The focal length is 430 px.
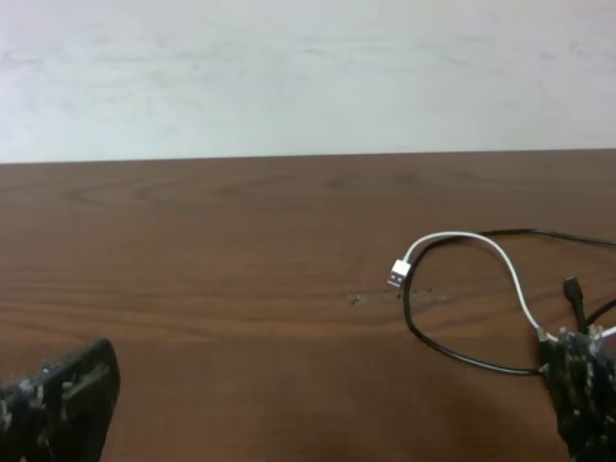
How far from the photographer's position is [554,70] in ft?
1.762

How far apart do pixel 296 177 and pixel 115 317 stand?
28.5cm

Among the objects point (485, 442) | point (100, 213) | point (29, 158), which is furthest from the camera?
point (29, 158)

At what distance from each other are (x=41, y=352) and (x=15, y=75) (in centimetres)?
43.0

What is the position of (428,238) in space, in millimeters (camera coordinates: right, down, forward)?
(121, 8, 423)

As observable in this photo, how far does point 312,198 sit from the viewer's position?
0.510m

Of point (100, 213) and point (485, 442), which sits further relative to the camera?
point (100, 213)

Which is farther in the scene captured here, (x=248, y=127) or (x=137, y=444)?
(x=248, y=127)

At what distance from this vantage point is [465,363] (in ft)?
0.969

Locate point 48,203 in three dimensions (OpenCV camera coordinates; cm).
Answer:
(-31.6, -3.4, 53.1)

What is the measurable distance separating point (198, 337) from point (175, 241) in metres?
0.144

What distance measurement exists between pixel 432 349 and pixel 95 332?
26.0cm

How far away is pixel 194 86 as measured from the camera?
570 millimetres

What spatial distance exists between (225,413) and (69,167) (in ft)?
1.629

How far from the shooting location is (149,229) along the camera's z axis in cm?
46.9

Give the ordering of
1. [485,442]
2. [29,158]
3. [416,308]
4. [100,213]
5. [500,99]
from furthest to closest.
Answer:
[29,158] → [500,99] → [100,213] → [416,308] → [485,442]

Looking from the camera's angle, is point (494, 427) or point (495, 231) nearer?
point (494, 427)

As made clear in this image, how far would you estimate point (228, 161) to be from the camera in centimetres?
61.3

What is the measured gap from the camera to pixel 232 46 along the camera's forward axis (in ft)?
1.773

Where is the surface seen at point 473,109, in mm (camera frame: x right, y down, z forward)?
(225, -165, 568)

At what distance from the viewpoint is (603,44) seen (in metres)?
0.518

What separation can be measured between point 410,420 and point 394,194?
295 millimetres

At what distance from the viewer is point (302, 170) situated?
57.5 cm
